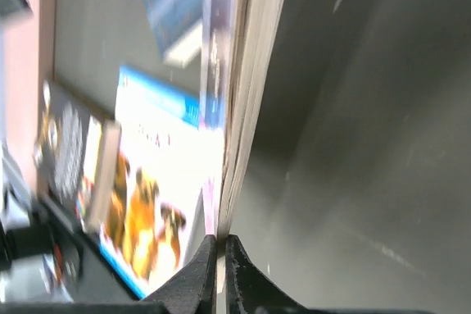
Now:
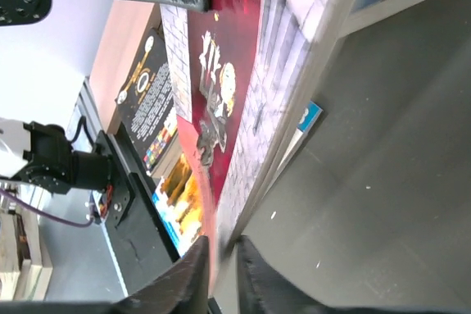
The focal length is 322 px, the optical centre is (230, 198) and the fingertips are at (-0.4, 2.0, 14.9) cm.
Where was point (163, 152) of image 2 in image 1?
[91, 198]
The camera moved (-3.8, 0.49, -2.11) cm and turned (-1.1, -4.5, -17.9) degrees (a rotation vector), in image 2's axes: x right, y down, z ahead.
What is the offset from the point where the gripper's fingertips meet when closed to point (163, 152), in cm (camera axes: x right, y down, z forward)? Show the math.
Match in image 1: (91, 198)
Lens distortion: small
Corrected for the turn = (91, 198) rotated by (1.1, 4.5, 17.9) degrees = (127, 154)
Parallax in x = 127 - 163 = -36 px
Pixels from centre = 127 - 230 = -103 px
Depth = (focal length × move right - pixels from centre × move ahead) / parallax = (322 × (-3.8) - (-103) × (-2.11)) / (-36) = (-1223.6 - 217.33) / (-36) = -1440.93 / (-36) = 40.0 cm
Right of the camera = (x - centre x) × depth / focal length = (163 - 230) × 40.0 / 322 = -8.3 cm
Down from the camera = (y - centre y) × depth / focal length = (152 - 198) × 40.0 / 322 = -5.7 cm
Offset = (right, down, depth) - fingertips = (-8.3, -5.7, 40.0) - (-0.4, 2.0, 14.9) = (-7.9, -7.7, 25.1) cm
If I closed now, would that point be between the fingertips? no
